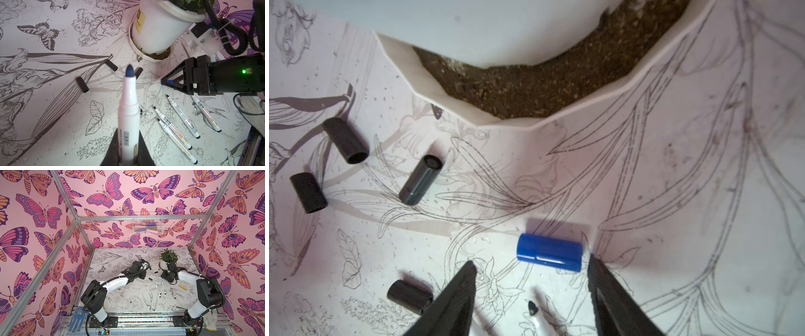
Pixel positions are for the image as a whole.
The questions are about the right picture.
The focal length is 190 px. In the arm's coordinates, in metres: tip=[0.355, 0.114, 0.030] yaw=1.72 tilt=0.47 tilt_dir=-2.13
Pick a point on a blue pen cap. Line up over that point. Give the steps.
Blue pen cap: pixel (550, 255)
Where the gripper would land: (535, 261)
Error right in the image: about 0.009 m
Error up in the image: about 0.005 m
Image right, in the arm's axes = (cos(yaw), sin(yaw)) = (cos(1.72), sin(1.72)) = (-0.149, 0.989)
Image up, in the arm's axes = (-sin(yaw), cos(yaw)) = (-0.989, -0.149)
Move = error right * image right + error up * image up = 0.009 * (-0.149, 0.989) + 0.005 * (-0.989, -0.149) = (-0.006, 0.008) m
Target = tip + move = (0.355, 0.114) + (-0.006, 0.008) = (0.349, 0.122) m
Length of the move = sqrt((-0.006)^2 + 0.008^2) = 0.010 m
Lined up before moving (within 0.02 m)? 0.010 < 0.02, so yes
